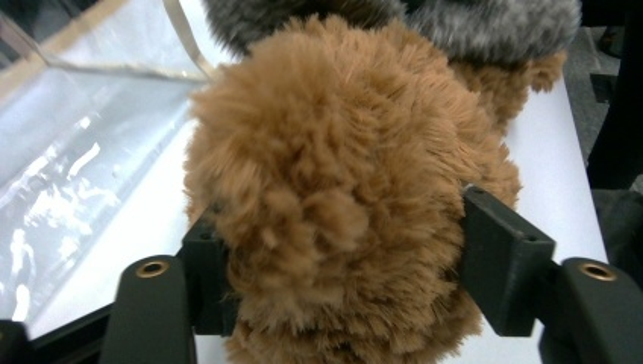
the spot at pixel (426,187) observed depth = 7.9 cm
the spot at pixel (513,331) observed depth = 7.1 cm
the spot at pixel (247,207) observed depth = 6.9 cm
